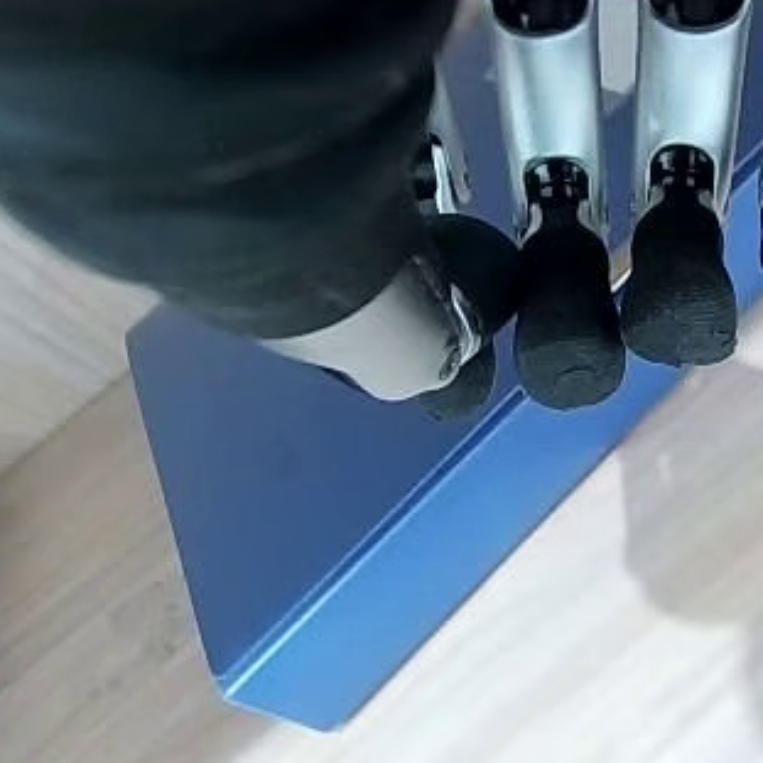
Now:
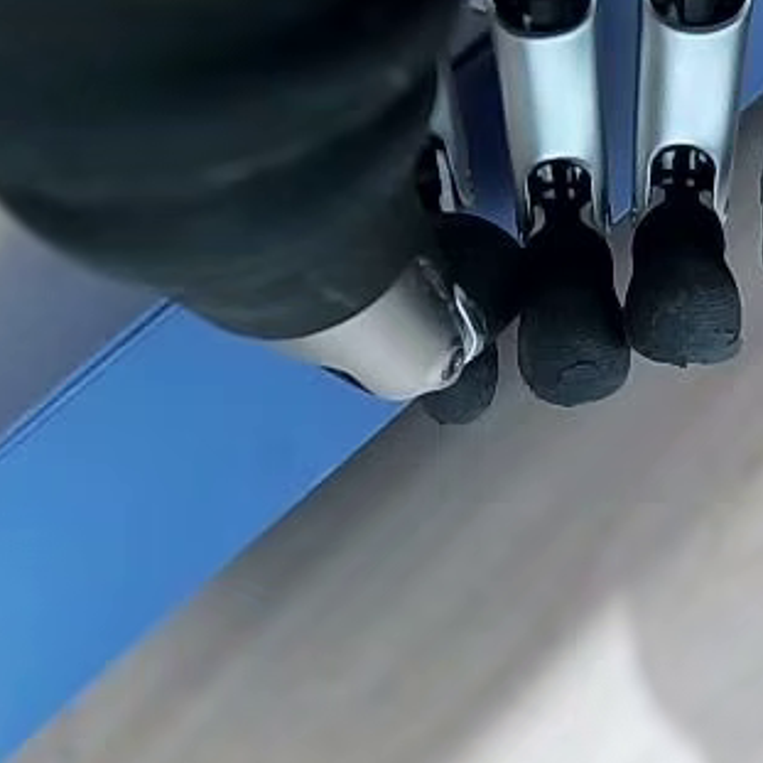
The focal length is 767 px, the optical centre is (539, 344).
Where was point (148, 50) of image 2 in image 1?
on the gripper
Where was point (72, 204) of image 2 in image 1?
on the gripper
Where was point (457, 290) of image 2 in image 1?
on the gripper
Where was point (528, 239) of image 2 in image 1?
on the gripper
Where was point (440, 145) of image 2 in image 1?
on the gripper
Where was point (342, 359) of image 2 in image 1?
on the gripper
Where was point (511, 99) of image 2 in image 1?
on the gripper
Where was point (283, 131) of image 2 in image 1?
on the gripper
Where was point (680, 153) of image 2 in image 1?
on the gripper
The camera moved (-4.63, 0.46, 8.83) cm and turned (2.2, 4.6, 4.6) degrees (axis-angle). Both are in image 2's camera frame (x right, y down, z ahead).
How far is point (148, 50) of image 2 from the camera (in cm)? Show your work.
Match in image 1: it moves with the camera, so can't triangulate
Depth: about 4.3 cm
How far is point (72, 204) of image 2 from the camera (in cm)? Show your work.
Match in image 1: it moves with the camera, so can't triangulate
Depth: about 5.2 cm
